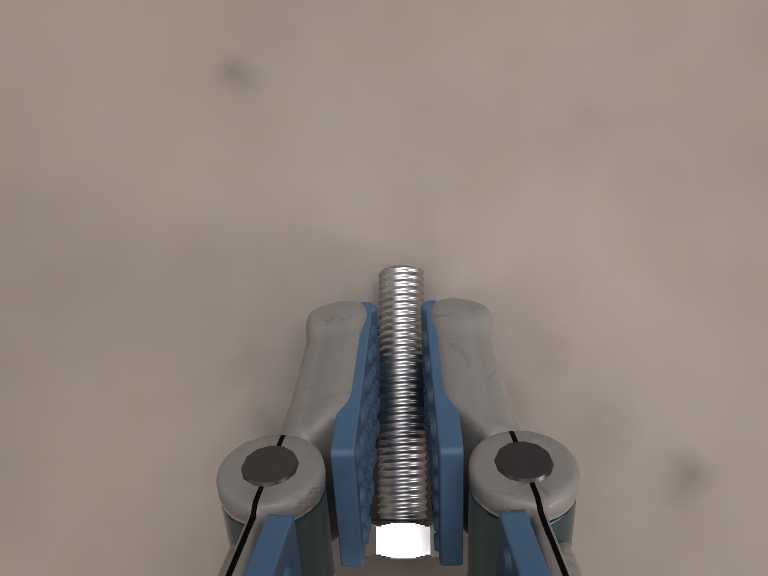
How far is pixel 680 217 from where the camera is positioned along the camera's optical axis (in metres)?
0.16

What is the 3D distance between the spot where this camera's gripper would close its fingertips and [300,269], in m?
0.04

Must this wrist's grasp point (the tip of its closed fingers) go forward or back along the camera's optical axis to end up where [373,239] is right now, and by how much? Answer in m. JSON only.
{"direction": "forward", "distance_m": 0.027}

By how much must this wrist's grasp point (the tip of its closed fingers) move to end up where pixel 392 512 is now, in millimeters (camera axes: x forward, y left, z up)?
(3, 1, -22)

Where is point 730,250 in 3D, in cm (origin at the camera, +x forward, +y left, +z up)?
(15.8, -7.5, 0.8)

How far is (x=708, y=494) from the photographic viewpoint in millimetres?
148

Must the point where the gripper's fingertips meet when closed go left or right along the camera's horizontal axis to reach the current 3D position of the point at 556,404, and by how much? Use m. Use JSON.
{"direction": "right", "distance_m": 0.033}

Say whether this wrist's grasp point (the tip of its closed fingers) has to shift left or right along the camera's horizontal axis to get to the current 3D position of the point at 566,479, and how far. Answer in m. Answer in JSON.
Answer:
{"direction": "right", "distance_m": 0.021}

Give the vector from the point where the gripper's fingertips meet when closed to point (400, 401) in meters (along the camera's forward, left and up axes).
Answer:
(0.008, 0.000, -0.002)

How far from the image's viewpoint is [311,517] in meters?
0.10

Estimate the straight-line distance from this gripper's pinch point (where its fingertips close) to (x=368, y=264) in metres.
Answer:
0.04

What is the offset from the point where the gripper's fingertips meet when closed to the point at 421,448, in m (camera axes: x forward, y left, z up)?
(0.007, -0.004, -0.011)

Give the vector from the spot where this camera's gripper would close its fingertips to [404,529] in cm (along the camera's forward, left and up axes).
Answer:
(-0.2, -0.1, -2.4)

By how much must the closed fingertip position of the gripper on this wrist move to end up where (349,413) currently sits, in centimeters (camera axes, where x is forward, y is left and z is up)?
(-2.3, 0.8, 0.1)

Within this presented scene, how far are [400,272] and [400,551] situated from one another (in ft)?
0.18

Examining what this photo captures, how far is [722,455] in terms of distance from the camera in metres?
0.15

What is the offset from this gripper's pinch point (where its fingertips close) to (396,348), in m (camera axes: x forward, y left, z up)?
(0.011, 0.001, 0.008)

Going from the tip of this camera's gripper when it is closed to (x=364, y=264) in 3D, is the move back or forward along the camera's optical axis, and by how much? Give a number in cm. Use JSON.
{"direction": "forward", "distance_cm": 2.6}
